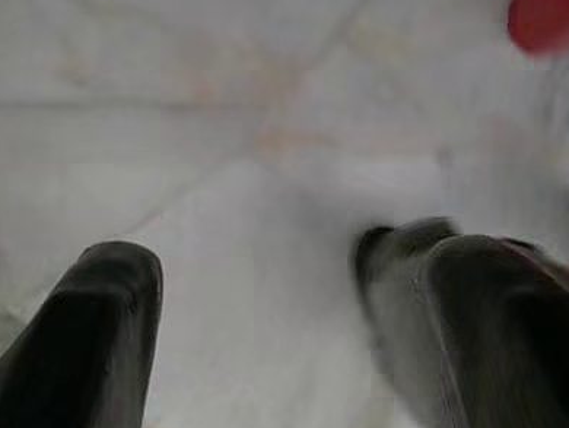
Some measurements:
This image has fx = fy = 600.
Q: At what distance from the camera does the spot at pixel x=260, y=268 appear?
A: 0.628 meters
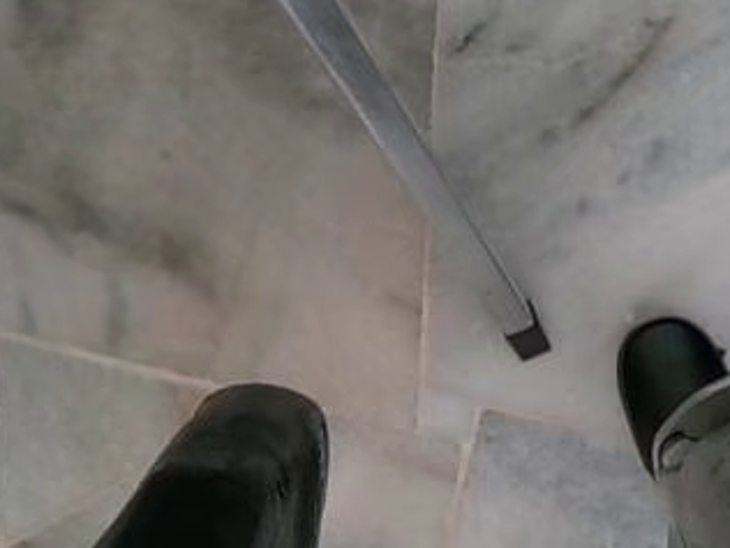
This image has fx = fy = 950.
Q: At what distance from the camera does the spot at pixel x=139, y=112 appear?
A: 0.685 meters
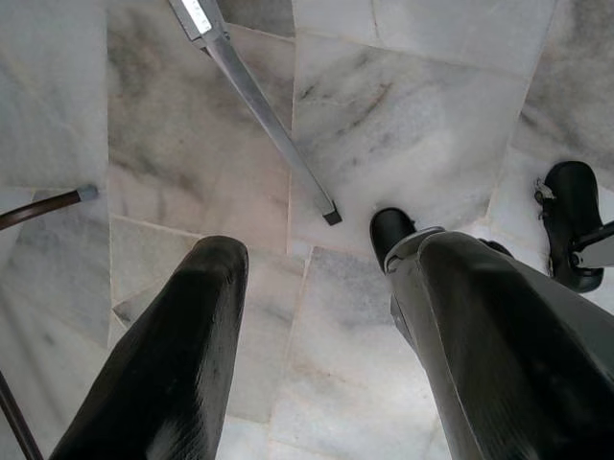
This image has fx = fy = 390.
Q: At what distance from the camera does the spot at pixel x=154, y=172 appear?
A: 0.661 meters
